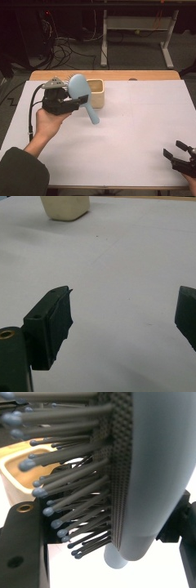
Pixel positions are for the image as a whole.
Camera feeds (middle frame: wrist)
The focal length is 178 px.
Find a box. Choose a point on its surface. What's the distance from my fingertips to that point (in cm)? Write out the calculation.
Where the fingertips would meet: pixel (123, 304), depth ≈ 11.2 cm
Box: pixel (64, 207), depth ≈ 34.3 cm
Forward = object depth − fingertip depth = 34.3 − 11.2 = 23.1 cm
Right of the fingertips ≈ -9.5 cm
Down from the fingertips ≈ -17.3 cm
Total distance = √(forward² + right² + down²) = √(23.1² + (-9.5)² + (-17.3)²) = 30.4 cm
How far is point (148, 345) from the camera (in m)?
0.147
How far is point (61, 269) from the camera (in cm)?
24.1
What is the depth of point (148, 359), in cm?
13.8
